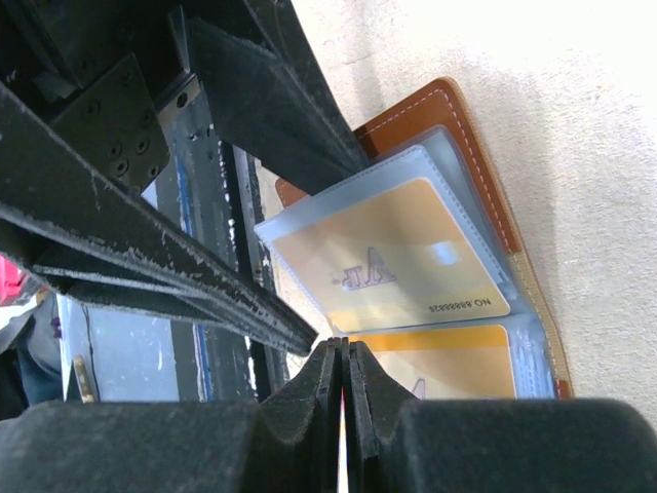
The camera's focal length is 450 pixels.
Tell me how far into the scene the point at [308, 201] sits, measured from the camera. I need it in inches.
It's roughly 6.4 inches from the lens.

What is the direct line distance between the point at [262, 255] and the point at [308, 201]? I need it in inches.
roughly 4.7 inches

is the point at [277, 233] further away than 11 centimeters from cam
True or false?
true

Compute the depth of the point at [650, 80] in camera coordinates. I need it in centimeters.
It's roughly 11.8 centimeters from the lens.

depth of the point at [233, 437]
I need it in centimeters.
3.4 centimeters from the camera.

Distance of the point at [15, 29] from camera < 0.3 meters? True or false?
true

